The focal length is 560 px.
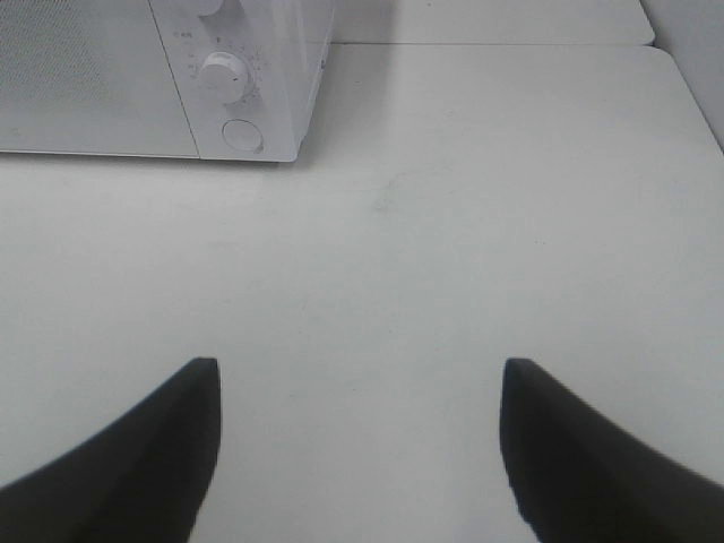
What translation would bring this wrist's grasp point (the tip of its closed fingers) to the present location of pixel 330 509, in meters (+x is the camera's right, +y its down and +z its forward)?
(-0.018, 0.120, 0.211)

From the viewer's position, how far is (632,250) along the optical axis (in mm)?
457

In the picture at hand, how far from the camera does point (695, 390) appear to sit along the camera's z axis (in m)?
0.373

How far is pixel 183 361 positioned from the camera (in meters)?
0.403

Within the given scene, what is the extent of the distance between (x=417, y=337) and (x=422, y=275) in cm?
5.9

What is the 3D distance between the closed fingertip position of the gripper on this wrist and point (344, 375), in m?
0.276

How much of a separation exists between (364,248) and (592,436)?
1.266 ft

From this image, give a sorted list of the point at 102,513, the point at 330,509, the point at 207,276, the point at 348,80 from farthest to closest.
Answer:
the point at 348,80
the point at 207,276
the point at 330,509
the point at 102,513

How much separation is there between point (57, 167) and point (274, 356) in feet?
1.060

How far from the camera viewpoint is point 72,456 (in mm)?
76

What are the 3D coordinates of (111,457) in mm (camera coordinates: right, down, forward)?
(-34, 28, 77)

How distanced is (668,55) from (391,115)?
33.2 cm

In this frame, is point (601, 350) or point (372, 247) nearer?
point (601, 350)

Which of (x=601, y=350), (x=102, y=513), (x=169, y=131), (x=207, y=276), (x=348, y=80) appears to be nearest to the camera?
(x=102, y=513)

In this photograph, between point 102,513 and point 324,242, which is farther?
point 324,242

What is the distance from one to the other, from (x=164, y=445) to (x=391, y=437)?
29.1 centimetres

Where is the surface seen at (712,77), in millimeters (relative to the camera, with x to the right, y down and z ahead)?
(350, -172, 570)

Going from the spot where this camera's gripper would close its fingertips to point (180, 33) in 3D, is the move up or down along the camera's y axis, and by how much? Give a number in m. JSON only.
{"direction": "up", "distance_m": 0.198}

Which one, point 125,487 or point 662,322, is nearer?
point 125,487

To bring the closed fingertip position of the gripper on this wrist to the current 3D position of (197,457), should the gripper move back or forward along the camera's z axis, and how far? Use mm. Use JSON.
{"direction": "back", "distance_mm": 19}

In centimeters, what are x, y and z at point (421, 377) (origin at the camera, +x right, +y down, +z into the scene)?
(4.1, 8.7, 38.7)

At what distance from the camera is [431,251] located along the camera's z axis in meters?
0.464

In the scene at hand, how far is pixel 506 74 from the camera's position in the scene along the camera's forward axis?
642 millimetres

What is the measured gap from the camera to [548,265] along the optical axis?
0.450 meters

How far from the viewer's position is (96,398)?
0.386m

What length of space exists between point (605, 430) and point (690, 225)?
1.481 ft

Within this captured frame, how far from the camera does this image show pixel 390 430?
0.362 m
